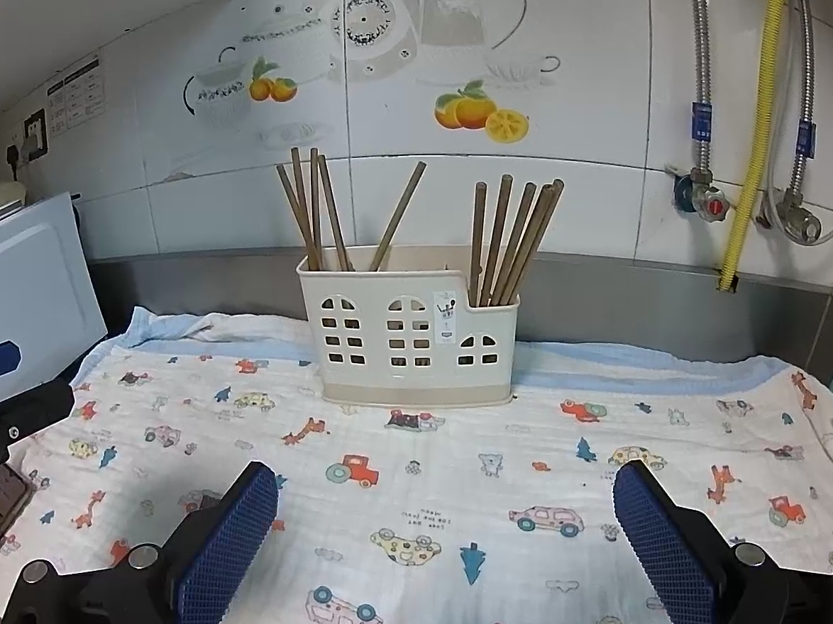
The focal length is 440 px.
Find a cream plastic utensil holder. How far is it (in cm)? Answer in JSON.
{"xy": [394, 341], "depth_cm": 38.8}
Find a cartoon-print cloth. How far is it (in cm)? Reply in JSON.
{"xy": [449, 610], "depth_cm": 24.2}
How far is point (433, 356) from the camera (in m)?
0.395
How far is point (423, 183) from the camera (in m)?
0.462
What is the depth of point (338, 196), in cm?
48.1
